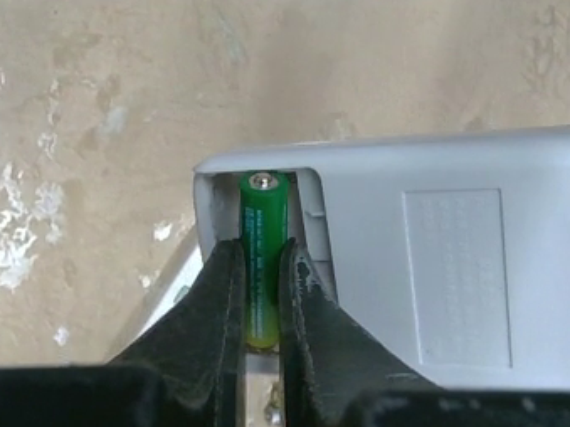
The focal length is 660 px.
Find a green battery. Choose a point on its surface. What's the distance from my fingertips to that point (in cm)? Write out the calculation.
Where the fingertips would meet: pixel (264, 256), depth ≈ 14.9 cm
Green battery: pixel (263, 221), depth ≈ 13.4 cm
Ahead = object depth − fingertip depth = 13.4 − 14.9 = -1.5 cm
Right of the fingertips ≈ 0.0 cm
Down from the fingertips ≈ -0.9 cm
Distance = √(ahead² + right² + down²) = √((-1.5)² + 0.0² + (-0.9)²) = 1.7 cm
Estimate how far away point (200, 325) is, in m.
0.095
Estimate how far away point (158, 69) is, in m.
0.325
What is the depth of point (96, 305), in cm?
32.3
